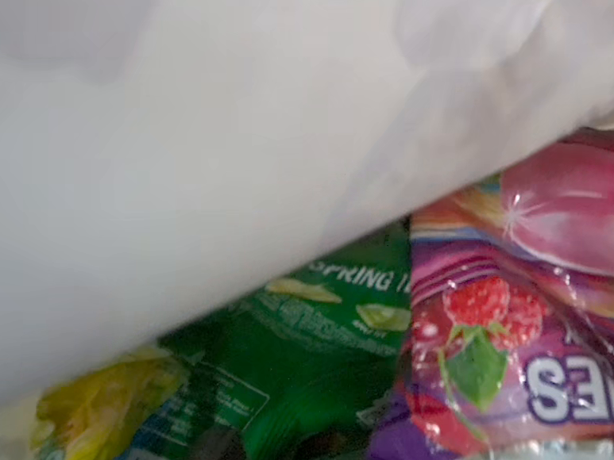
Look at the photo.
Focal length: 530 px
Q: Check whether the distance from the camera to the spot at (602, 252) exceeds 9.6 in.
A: nope
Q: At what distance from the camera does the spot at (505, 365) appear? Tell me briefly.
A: Looks like 4.4 in.
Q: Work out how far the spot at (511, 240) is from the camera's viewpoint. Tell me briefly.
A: Roughly 4.8 in from the viewpoint.
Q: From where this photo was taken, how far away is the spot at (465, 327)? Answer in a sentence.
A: I'd say 4.6 in.
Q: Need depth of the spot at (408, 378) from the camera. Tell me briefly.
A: Estimated at 4.8 in.
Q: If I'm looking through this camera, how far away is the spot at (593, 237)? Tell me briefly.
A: Maybe 4.6 in.
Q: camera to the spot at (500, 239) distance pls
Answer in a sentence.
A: It's roughly 4.8 in from the lens.
